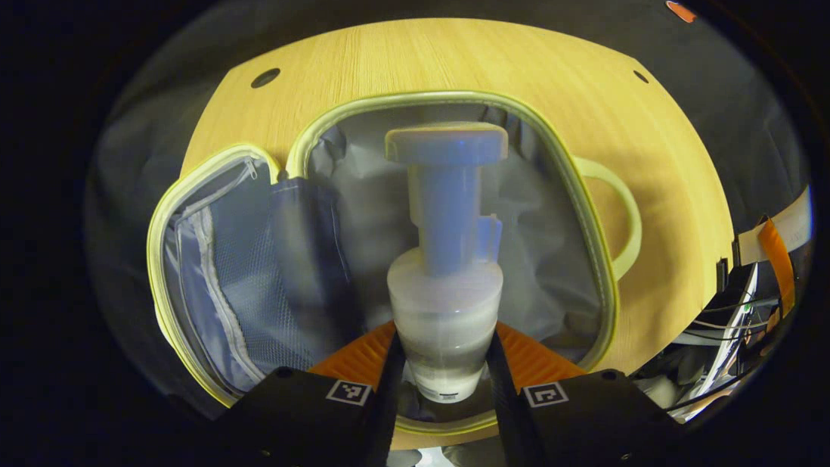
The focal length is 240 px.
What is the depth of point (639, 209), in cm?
26.7
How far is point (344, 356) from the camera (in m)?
0.092
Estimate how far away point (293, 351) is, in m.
0.149
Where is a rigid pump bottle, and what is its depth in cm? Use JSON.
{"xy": [446, 273], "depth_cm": 9.2}
